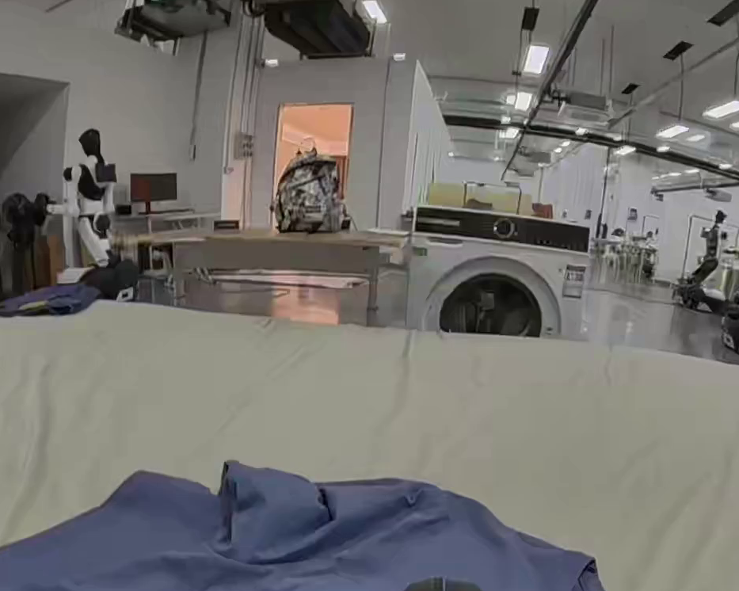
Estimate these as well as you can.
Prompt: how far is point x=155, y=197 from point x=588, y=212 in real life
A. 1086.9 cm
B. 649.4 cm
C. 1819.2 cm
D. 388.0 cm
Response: B

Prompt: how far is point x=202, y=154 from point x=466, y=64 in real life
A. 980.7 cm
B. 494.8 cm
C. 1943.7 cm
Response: B

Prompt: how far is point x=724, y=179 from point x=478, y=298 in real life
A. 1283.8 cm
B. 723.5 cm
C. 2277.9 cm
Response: B

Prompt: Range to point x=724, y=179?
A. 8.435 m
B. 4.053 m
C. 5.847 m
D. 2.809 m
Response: C

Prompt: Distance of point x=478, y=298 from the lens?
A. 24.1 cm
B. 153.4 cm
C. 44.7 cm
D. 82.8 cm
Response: B

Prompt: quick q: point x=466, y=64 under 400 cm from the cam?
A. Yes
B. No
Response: B

